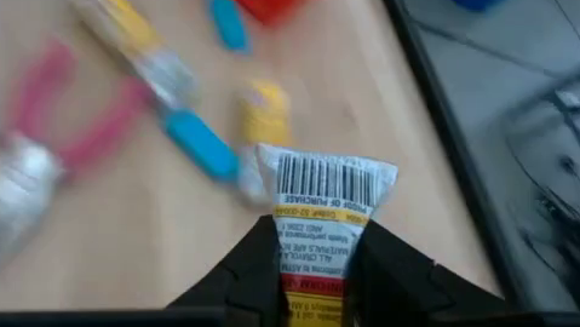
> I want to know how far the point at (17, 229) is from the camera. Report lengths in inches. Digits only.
7.3
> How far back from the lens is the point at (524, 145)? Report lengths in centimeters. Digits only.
230.6
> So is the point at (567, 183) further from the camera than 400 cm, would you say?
Nope
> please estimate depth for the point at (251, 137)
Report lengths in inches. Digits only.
10.3
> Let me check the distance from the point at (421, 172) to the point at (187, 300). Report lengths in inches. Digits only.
13.6
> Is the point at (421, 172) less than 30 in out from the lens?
Yep
